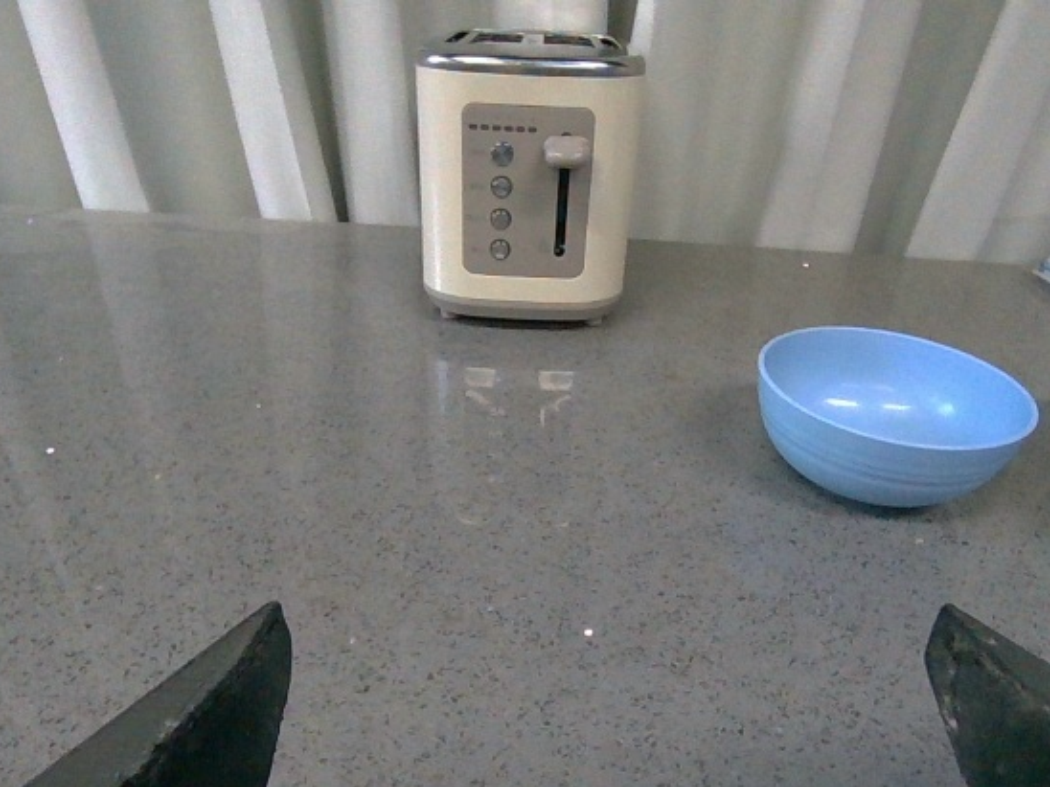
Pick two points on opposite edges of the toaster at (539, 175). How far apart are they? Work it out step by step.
Physical size ≈ 14.8 cm
Edges: (420, 171), (632, 179)
Size in the image = √((632 − 420)² + (179 − 171)²) = 212 px
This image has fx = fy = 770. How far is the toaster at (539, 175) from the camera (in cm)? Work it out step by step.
Depth = focal length × physical size ÷ size in the image = 770 × 14.8 ÷ 212 = 53.8 cm
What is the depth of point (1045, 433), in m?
0.470
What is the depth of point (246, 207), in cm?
81.1
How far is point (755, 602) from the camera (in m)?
0.331
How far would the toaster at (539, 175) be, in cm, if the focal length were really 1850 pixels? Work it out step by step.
Depth = focal length × physical size ÷ size in the image = 1850 × 14.8 ÷ 212 = 129.2 cm
